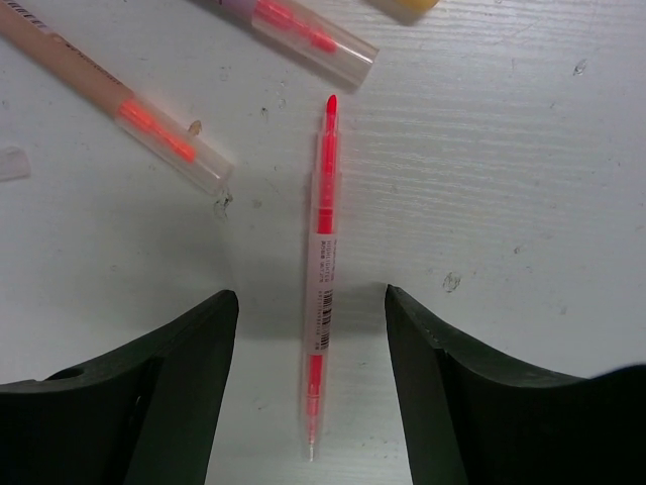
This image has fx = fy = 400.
Question: What's the depth to the thin orange-red pen near (321, 273)? Answer in a sentence.
Answer: The estimated depth of the thin orange-red pen near (321, 273) from the camera is 14.9 centimeters.

Question: How far does the surface at (621, 131) lie from the point of view of this shot? Answer in a sentence.
Answer: The depth of the surface at (621, 131) is 13.3 centimeters.

Question: What is the distance between the camera and the surface at (387, 208)? Answer in a sentence.
Answer: Looking through the camera, the surface at (387, 208) is about 14.2 centimeters away.

Question: In this photo, does the surface at (283, 93) lie less than 6 centimeters from the point the shot was taken from?
Answer: No

Question: What distance separates the surface at (337, 271) from the camera? Answer in a sentence.
Answer: The z-distance from the camera to the surface at (337, 271) is 14.9 centimeters.

Question: Please estimate how far the thin orange-red pen near (321, 273) lies from the surface at (387, 208). Answer in a sentence.
Answer: The real-world distance between the thin orange-red pen near (321, 273) and the surface at (387, 208) is approximately 3.4 centimeters.

